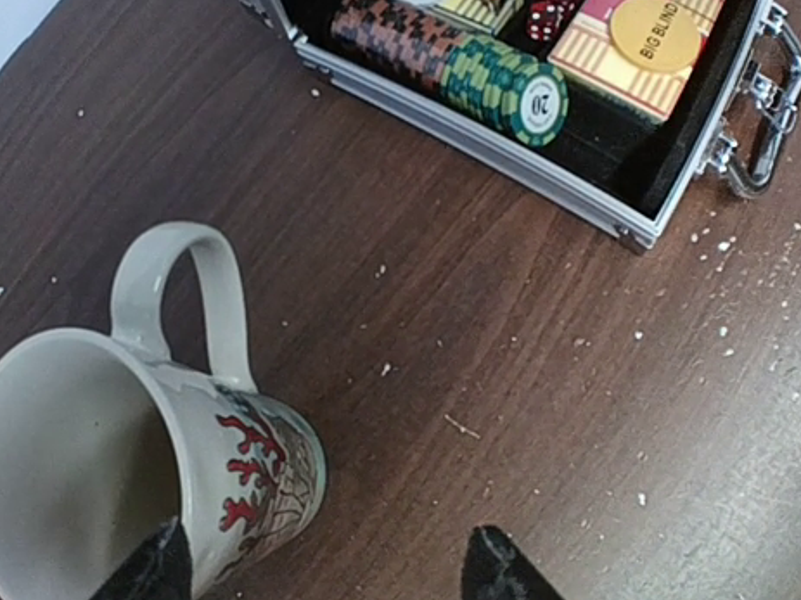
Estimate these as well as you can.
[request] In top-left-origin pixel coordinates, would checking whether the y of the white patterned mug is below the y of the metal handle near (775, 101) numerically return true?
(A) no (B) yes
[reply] (A) no
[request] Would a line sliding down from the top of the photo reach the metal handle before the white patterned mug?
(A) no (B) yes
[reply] (B) yes
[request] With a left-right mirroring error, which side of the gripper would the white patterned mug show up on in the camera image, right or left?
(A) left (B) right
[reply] (B) right
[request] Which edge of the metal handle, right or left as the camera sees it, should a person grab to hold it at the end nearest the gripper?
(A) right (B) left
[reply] (B) left
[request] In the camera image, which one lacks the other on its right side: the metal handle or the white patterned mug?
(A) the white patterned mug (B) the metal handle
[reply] (B) the metal handle
